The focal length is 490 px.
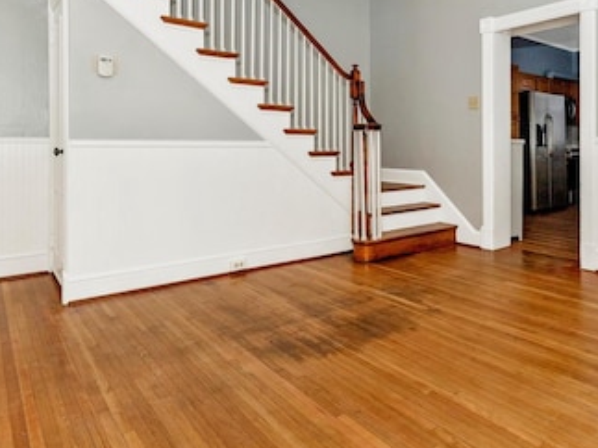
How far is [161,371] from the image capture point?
2637 mm

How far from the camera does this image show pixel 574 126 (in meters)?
7.33

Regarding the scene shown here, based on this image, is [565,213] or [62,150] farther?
[565,213]

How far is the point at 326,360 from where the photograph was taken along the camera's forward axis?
2573mm

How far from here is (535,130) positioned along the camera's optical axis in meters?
6.17

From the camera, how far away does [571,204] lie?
23.6 feet

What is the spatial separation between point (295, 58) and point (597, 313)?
3474 millimetres

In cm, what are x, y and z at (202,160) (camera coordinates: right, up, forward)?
(-72, 54, 410)

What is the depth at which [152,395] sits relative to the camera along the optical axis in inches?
94.9

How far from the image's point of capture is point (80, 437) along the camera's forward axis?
7.05 ft

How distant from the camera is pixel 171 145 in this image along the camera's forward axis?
3.96m

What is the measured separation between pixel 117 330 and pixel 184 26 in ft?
7.18

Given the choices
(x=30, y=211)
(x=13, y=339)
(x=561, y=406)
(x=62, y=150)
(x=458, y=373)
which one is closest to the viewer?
(x=561, y=406)

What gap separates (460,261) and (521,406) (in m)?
2.36

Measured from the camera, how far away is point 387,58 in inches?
222

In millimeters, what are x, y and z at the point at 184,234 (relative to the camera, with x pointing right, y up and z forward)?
(-824, -33, 4113)

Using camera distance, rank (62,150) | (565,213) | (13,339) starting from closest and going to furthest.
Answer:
(13,339), (62,150), (565,213)

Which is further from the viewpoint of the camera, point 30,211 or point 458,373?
point 30,211

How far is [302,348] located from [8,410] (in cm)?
120

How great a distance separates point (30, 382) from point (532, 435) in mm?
2187

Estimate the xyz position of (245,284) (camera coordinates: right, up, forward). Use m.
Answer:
(-0.35, -0.42, 4.02)

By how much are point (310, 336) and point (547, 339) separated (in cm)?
129

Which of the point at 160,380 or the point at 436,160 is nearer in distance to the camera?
the point at 160,380
